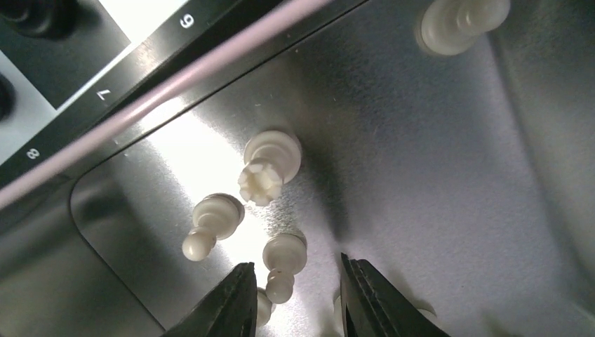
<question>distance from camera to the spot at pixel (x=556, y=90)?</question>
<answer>The spot at pixel (x=556, y=90) appears at a camera distance of 9.0 cm.</answer>
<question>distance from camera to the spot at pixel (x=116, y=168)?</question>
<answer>The spot at pixel (x=116, y=168) appears at a camera distance of 10.3 cm.</answer>
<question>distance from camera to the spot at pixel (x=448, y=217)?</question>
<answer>The spot at pixel (x=448, y=217) appears at a camera distance of 10.5 cm.</answer>
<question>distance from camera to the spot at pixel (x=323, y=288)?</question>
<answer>The spot at pixel (x=323, y=288) appears at a camera distance of 11.6 cm.</answer>
